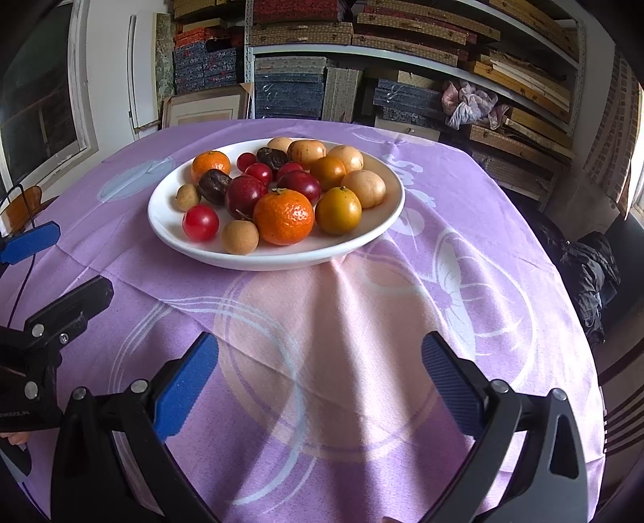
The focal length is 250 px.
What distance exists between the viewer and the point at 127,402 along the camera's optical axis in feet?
0.172

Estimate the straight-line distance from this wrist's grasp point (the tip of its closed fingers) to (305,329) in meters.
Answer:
0.029

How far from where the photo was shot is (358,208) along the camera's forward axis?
0.643ft

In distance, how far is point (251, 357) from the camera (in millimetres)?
139

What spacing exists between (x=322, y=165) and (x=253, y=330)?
0.182 meters

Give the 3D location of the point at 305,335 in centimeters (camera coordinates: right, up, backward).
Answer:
(-0.8, -4.5, -15.2)

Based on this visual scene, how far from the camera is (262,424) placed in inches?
4.33

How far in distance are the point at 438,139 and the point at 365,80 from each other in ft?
1.685

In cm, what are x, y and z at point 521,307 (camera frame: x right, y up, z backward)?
(19.3, -4.1, -17.5)

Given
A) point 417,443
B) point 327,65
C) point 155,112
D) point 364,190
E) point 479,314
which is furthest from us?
point 155,112

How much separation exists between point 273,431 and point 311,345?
0.191ft

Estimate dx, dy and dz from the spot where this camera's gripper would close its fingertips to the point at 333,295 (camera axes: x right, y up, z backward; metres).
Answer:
(0.009, 0.015, -0.047)

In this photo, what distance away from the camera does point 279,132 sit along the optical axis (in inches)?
18.74

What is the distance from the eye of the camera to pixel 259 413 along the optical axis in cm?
11.4

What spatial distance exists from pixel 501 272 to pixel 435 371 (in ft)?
0.613

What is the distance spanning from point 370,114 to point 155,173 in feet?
4.007

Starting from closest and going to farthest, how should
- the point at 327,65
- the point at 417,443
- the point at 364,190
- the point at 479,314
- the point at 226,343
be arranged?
the point at 417,443
the point at 226,343
the point at 479,314
the point at 364,190
the point at 327,65

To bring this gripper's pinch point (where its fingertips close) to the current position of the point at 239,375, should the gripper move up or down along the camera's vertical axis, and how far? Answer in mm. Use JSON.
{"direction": "down", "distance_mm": 28}

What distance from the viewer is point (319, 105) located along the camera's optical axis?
1.133 metres

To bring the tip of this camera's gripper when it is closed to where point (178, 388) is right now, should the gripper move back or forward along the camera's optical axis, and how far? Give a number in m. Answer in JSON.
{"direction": "back", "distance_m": 0.058}

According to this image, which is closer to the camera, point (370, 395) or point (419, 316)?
point (370, 395)

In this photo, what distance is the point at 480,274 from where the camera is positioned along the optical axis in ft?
0.655

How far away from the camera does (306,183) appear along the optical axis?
21.2 centimetres

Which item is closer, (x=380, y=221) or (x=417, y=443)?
(x=417, y=443)

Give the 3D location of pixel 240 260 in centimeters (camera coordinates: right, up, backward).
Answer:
(-4.9, 0.3, -14.8)

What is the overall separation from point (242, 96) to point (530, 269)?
4.590ft

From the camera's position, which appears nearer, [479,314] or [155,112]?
[479,314]
